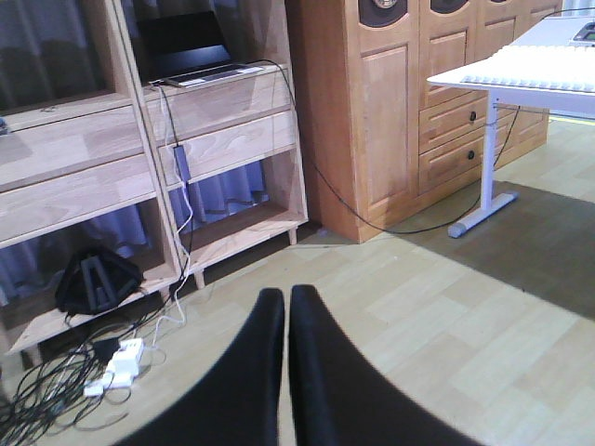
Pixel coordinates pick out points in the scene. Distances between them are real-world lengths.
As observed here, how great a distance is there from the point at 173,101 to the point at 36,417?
1015mm

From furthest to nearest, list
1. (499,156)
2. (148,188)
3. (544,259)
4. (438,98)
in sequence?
(499,156)
(438,98)
(544,259)
(148,188)

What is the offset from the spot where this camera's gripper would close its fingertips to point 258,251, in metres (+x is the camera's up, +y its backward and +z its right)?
(-0.177, -1.888, -0.124)

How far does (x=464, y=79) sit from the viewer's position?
1630 mm

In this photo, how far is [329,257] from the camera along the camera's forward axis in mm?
1899

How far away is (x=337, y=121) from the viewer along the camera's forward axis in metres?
1.793

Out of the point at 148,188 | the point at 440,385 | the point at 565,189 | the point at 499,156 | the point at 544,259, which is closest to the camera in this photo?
the point at 440,385

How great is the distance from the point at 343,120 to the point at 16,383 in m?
1.418

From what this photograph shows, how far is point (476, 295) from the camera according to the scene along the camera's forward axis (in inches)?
62.55

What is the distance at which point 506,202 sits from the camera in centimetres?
209.5

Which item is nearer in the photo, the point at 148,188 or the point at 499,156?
the point at 148,188

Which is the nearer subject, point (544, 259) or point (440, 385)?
point (440, 385)

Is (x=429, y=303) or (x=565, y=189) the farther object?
(x=565, y=189)

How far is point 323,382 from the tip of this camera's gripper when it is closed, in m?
0.046

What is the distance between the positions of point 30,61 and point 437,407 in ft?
5.379

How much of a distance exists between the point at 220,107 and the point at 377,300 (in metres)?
0.868

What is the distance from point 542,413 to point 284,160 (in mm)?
1252

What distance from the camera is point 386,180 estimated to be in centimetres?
195.6

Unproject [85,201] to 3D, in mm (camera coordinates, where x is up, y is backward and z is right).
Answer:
(9, -1420, -616)

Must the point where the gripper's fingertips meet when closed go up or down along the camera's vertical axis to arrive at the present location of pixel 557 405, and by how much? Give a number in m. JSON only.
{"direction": "down", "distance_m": 0.477}

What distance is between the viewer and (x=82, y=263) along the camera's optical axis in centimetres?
152.9

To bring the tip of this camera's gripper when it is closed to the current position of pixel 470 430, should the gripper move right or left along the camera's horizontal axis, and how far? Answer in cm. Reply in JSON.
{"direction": "right", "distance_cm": 44.7}

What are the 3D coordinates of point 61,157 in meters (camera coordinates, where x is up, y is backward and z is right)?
(0.135, -1.344, -0.653)

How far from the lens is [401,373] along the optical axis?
51.80 inches

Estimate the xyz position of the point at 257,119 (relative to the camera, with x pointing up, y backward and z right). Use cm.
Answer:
(31.2, -169.8, -11.1)

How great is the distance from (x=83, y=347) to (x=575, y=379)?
4.848 feet

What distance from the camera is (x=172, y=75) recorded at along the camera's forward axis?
5.344ft
